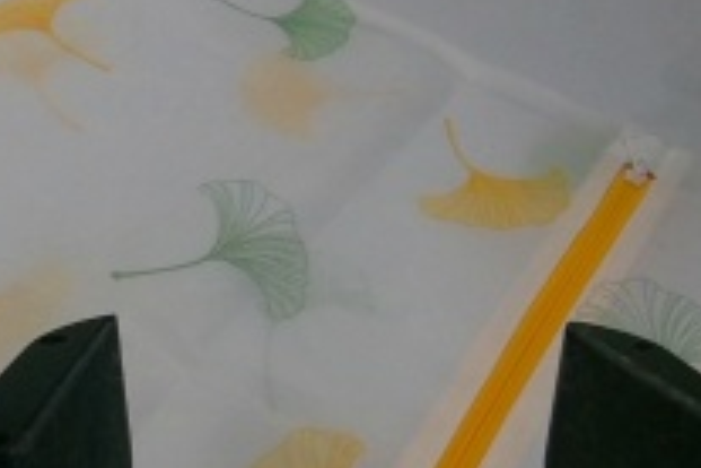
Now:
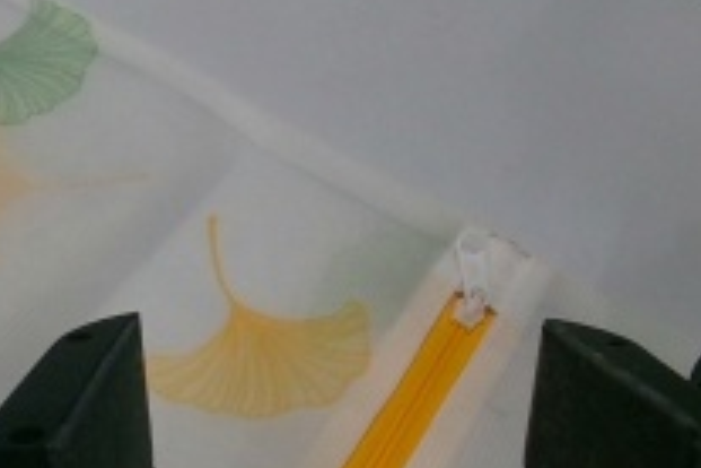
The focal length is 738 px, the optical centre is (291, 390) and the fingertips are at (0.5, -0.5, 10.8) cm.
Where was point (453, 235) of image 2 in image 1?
[619, 132]
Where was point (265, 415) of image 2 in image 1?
[504, 228]
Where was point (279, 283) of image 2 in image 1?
[500, 157]
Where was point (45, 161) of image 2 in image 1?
[334, 82]
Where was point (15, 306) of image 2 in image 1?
[331, 163]
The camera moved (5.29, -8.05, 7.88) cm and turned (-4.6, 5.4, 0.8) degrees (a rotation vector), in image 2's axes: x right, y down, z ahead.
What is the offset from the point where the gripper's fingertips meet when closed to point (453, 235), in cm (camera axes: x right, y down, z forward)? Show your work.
Match in image 1: (619, 132)
Lens distortion: small
Corrected for the turn = (619, 132) rotated by (4.6, -5.4, -0.8) degrees = (544, 70)
Parallax in y = 70 - 235 = -165 px
Pixels from centre = 70 - 390 = -320 px
Depth = (focal length · move down - pixels from centre · move ahead) / parallax = (738 · (-8.05) - (-320) · 7.88) / (-165) = (-5940.9 - (-2521.6)) / (-165) = -3419.3 / (-165) = 20.7 cm
Right of the camera = (x - centre x) · depth / focal length = (453 - 291) · 20.7 / 738 = 4.5 cm
Down from the camera = (y - centre y) · depth / focal length = (235 - 390) · 20.7 / 738 = -4.3 cm
Offset = (right, down, depth) - fingertips = (4.5, -4.3, 20.7) - (0.5, -0.5, 10.8) = (4.0, -3.8, 9.9) cm
If I closed now, would that point be between the fingertips? no
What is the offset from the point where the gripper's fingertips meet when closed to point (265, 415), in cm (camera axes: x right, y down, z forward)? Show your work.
Match in image 1: (504, 228)
Lens distortion: small
Corrected for the turn = (504, 228) rotated by (4.6, -5.4, -0.8) degrees = (431, 167)
Parallax in y = 167 - 415 = -248 px
Pixels from centre = 167 - 390 = -223 px
Depth = (focal length · move down - pixels from centre · move ahead) / parallax = (738 · (-8.05) - (-223) · 7.88) / (-248) = (-5940.9 - (-1757.24)) / (-248) = -4183.66 / (-248) = 16.9 cm
Right of the camera = (x - centre x) · depth / focal length = (265 - 291) · 16.9 / 738 = -0.6 cm
Down from the camera = (y - centre y) · depth / focal length = (415 - 390) · 16.9 / 738 = 0.6 cm
Offset = (right, down, depth) - fingertips = (-0.6, 0.6, 16.9) - (0.5, -0.5, 10.8) = (-1.1, 1.1, 6.1) cm
If I closed now, would that point be between the fingertips? no
